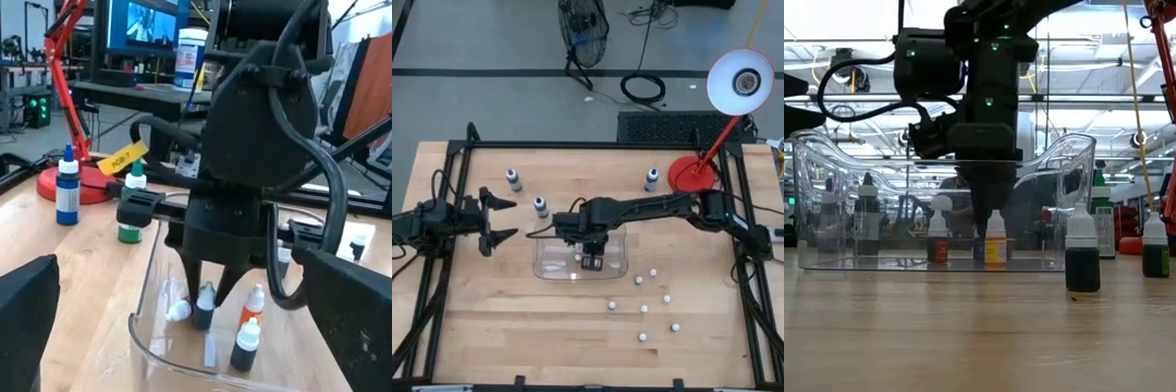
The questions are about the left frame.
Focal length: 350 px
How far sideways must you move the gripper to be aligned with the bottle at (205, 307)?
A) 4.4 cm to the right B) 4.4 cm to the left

A

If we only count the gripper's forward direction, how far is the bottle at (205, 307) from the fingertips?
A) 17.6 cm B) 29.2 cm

A

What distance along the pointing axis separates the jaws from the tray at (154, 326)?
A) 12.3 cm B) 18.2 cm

B

